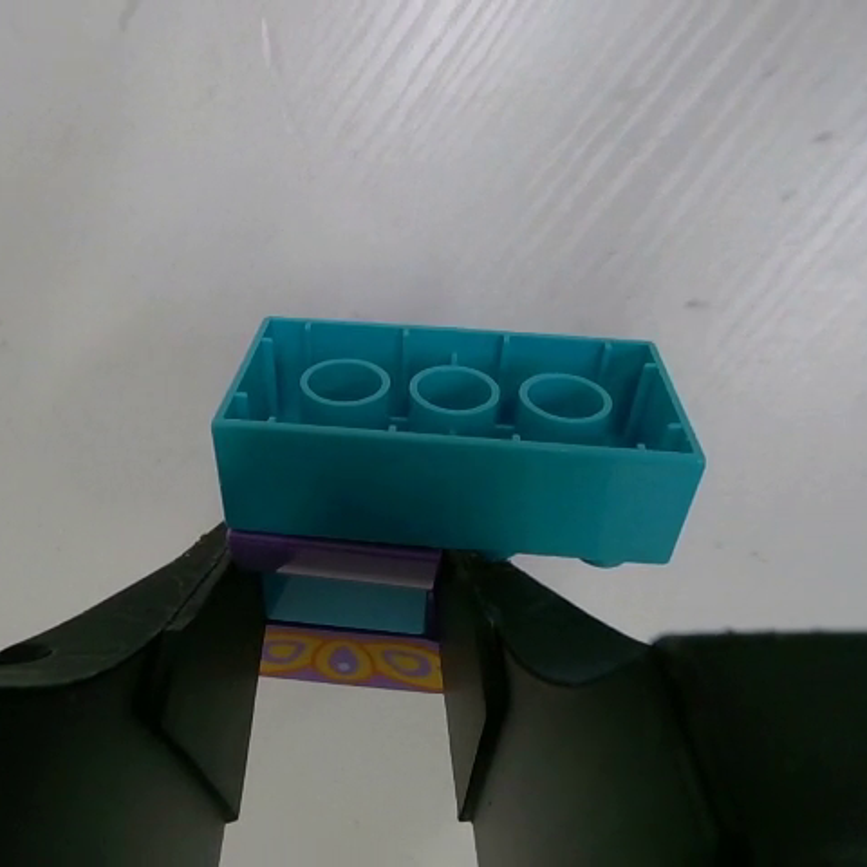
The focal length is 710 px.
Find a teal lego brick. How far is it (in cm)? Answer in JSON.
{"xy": [392, 434], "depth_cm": 9.7}
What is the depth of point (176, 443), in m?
0.184
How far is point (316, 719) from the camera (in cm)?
20.8
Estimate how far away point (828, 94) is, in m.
0.147
